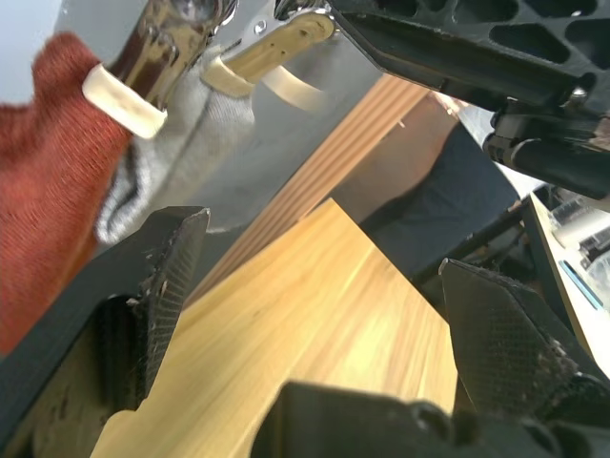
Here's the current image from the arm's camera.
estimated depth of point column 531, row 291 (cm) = 7.7
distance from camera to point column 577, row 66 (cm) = 7.8
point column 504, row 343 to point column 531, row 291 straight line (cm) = 1.3
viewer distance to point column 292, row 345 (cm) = 32.1
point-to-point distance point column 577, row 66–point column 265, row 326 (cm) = 27.7
